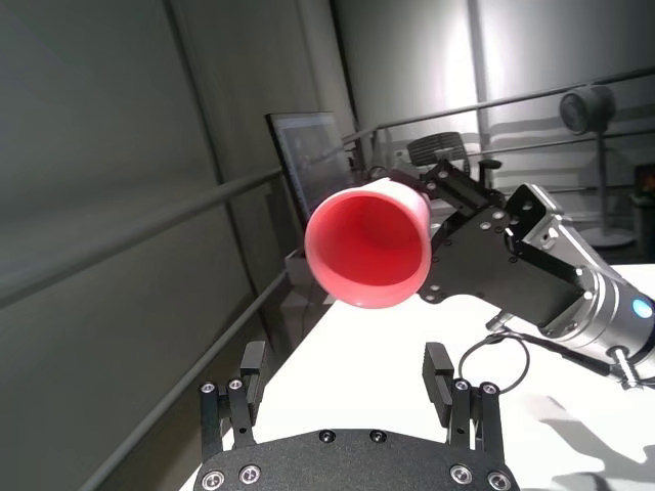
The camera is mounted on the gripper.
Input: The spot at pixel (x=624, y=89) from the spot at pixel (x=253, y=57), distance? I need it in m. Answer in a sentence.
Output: As the crow flies, the spot at pixel (x=624, y=89) to the spot at pixel (x=253, y=57) is 2.37 m.
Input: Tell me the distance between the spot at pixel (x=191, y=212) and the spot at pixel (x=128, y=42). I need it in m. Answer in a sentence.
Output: The distance of the spot at pixel (x=191, y=212) from the spot at pixel (x=128, y=42) is about 0.56 m.
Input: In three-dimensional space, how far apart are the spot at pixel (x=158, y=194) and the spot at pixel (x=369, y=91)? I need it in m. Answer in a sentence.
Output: distance from the spot at pixel (x=158, y=194) to the spot at pixel (x=369, y=91) is roughly 2.46 m
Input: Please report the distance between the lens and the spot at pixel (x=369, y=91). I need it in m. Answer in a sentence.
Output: The camera sees the spot at pixel (x=369, y=91) at a depth of 3.18 m.
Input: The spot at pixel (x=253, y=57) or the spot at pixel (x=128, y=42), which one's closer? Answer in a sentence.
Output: Between the spot at pixel (x=128, y=42) and the spot at pixel (x=253, y=57), the lens is nearest to the spot at pixel (x=128, y=42).
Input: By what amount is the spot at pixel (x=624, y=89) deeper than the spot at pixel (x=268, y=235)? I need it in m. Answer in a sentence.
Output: Along the optical axis, the spot at pixel (x=624, y=89) is offset behind the spot at pixel (x=268, y=235) by 0.84 m.
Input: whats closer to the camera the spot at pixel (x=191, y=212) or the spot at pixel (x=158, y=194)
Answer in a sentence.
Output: When the spot at pixel (x=191, y=212) and the spot at pixel (x=158, y=194) are compared by distance to the camera, the closer is the spot at pixel (x=191, y=212).
